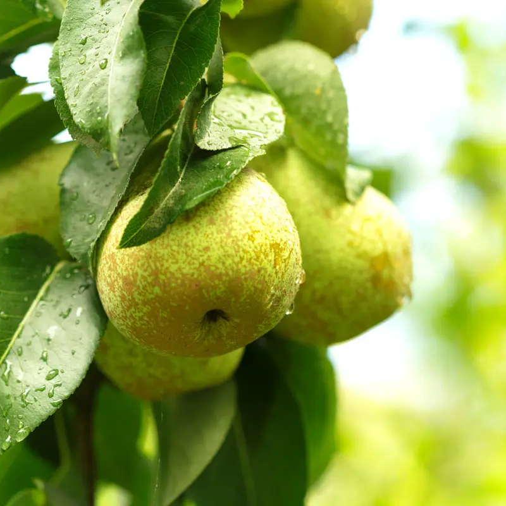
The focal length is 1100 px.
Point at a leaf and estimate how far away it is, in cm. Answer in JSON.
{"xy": [0, 352], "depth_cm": 36.9}
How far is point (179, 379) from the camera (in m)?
0.43
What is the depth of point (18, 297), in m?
0.39
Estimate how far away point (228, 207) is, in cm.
33.7
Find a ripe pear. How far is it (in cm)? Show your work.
Location: (203, 271)
Edge pixels: (105, 309), (296, 235)
Apparent size = √((296 − 105)² + (309 − 235)²) = 205 px
Actual size ≈ 6.4 cm
Depth = focal length × actual size ÷ apparent size = 1100 × 6.4 ÷ 205 = 34.3 cm
